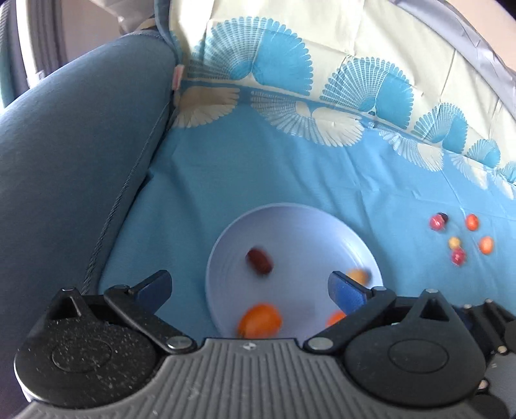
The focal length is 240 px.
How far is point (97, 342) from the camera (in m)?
0.052
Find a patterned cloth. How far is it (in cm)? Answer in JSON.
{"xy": [322, 81], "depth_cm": 45.8}
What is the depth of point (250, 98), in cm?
48.4
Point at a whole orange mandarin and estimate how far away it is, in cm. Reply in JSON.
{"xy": [260, 321], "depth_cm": 19.8}
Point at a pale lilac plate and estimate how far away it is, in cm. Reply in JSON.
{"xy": [290, 226], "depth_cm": 29.1}
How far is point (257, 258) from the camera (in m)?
0.256
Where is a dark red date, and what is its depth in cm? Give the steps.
Location: (259, 261)
Edges: (250, 249), (269, 273)
Apparent size = √((269 - 250)² + (273 - 249)²) = 31 px
True size ≈ 3.3 cm
Depth = focal length · true size / apparent size = 240 · 3.3 / 31 = 25.5 cm
